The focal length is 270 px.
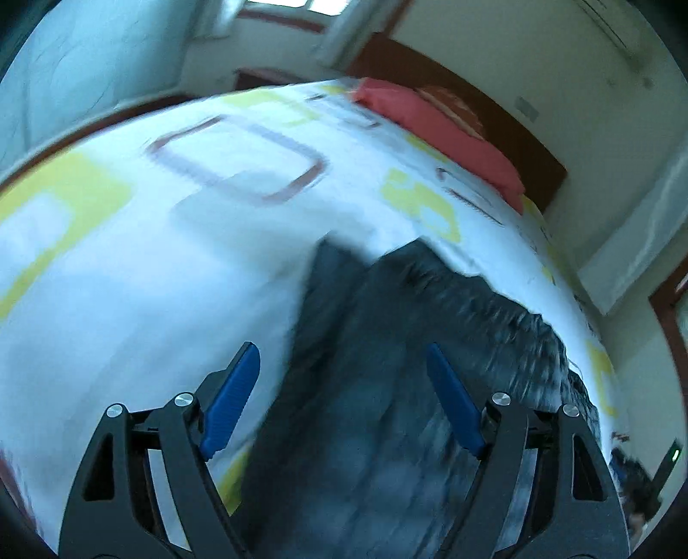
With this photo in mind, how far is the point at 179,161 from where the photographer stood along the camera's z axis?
0.869 ft

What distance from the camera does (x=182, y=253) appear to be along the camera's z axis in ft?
0.63

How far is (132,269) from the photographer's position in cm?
16.0

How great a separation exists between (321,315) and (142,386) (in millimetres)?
147

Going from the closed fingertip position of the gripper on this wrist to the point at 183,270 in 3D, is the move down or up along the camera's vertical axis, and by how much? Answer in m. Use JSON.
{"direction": "up", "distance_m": 0.041}

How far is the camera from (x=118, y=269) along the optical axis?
15.3cm

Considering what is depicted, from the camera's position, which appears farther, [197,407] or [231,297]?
[231,297]

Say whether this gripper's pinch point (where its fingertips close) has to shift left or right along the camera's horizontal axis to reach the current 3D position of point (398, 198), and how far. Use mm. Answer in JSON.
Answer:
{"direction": "right", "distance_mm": 91}

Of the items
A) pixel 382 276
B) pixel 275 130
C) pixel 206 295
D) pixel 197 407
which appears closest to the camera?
pixel 197 407

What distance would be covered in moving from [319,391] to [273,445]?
0.05m

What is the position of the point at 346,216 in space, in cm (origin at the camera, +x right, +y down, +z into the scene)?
(0.1, -7.8, 33.1)

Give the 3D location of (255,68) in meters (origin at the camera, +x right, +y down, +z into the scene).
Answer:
(-0.541, -1.258, 1.149)

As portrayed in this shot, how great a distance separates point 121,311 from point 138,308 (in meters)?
0.01

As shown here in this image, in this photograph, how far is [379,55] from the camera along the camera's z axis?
106.0 cm

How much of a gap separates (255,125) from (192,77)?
1.88m

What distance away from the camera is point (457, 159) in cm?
89.5

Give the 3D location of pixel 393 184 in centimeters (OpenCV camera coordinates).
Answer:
(8.9, -17.4, 46.8)

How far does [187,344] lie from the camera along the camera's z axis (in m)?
0.15

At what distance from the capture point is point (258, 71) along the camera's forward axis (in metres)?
1.10

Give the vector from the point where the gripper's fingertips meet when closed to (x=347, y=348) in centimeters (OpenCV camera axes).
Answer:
(0.1, 1.8, 6.8)

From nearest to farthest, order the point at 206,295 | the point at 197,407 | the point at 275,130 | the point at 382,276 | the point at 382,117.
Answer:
the point at 197,407 < the point at 206,295 < the point at 382,276 < the point at 275,130 < the point at 382,117

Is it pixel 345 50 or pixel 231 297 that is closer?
pixel 231 297

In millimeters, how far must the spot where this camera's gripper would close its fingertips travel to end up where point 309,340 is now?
70

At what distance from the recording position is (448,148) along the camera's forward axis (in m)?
0.89

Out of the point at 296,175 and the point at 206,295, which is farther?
the point at 296,175

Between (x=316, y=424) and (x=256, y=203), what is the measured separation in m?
0.23

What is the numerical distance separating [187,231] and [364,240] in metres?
0.20
